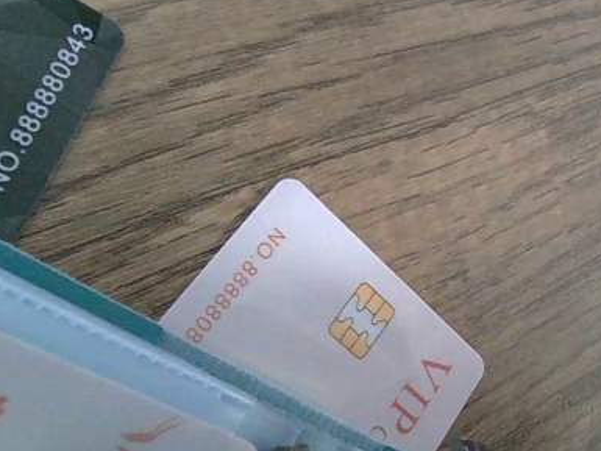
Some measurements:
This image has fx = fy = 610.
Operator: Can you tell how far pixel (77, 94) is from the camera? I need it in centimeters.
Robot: 9.5 cm
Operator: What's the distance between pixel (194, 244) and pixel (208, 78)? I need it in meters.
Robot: 0.027 m
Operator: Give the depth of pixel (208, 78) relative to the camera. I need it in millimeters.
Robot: 102 mm
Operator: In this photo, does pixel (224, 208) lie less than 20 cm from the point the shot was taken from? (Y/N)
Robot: Y
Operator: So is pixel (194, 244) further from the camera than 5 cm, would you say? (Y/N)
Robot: Y
